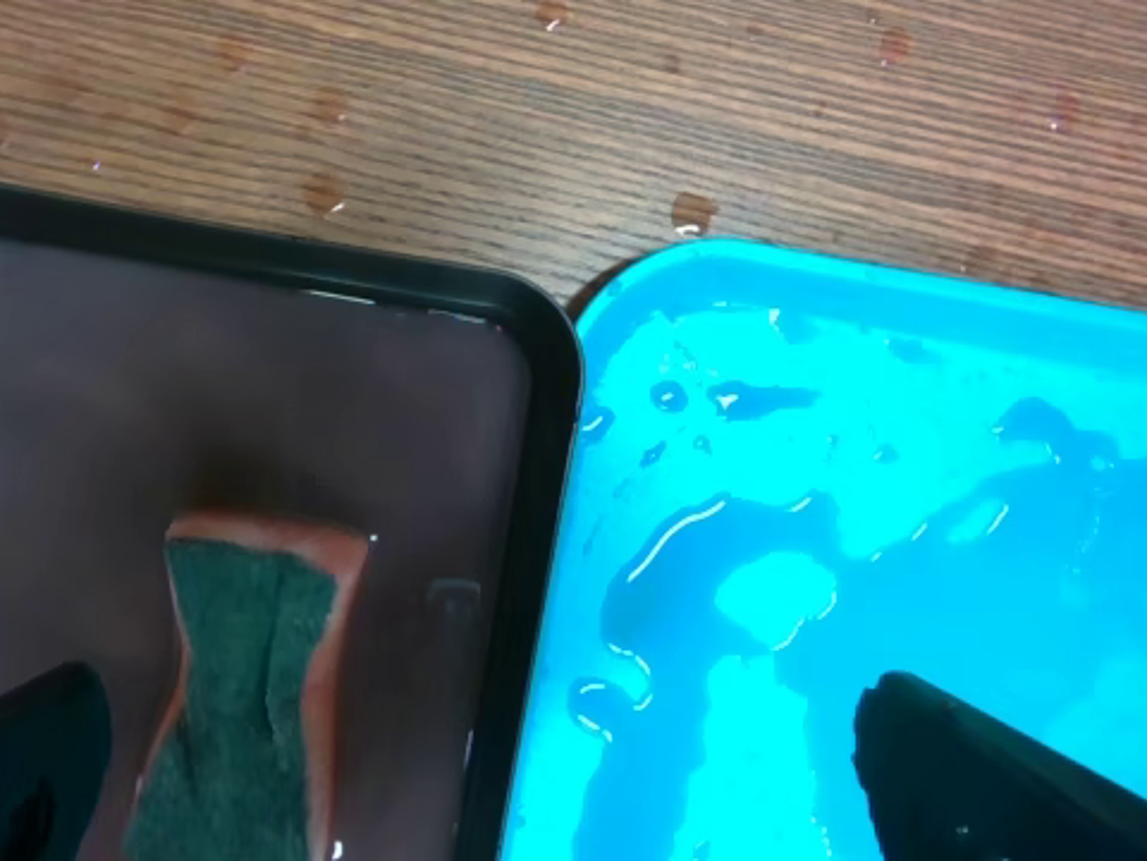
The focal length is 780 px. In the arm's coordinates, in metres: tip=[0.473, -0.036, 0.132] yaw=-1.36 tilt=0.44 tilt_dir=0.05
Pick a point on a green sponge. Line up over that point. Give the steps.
Green sponge: pixel (225, 788)
Where the gripper would land: (444, 536)
Error right in the image ~ -0.057 m
Error up in the image ~ -0.062 m
Image right, in the arm's axes = (cos(yaw), sin(yaw)) = (cos(-1.36), sin(-1.36)) = (0.209, -0.978)
Image up, in the arm's axes = (-sin(yaw), cos(yaw)) = (0.978, 0.209)
Move = error right * image right + error up * image up = -0.057 * (0.209, -0.978) + (-0.062) * (0.978, 0.209) = (-0.073, 0.043) m
Goal = tip + move = (0.473, -0.036) + (-0.073, 0.043) = (0.400, 0.007) m
Distance to move = sqrt((-0.073)**2 + 0.043**2) = 0.085 m
Lined up already (within 0.02 m)? 0.085 >= 0.02, so no
